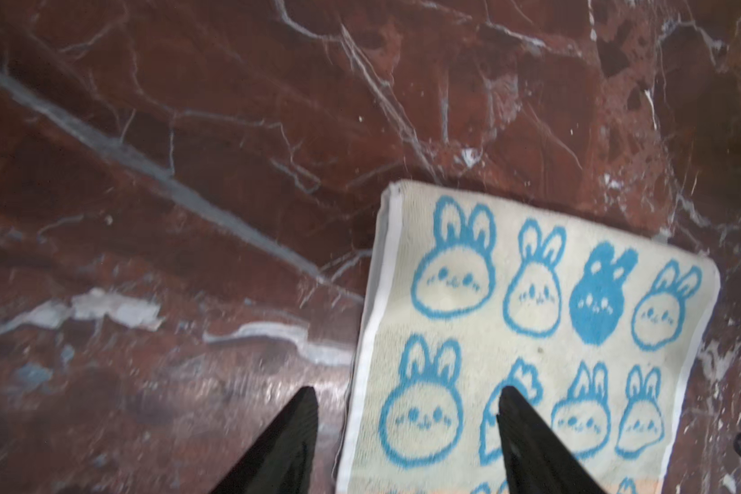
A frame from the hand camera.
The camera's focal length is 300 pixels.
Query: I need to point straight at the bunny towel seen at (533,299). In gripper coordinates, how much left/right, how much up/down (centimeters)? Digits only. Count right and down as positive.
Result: [8.2, 3.4]
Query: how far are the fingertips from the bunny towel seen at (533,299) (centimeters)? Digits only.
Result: 12.7
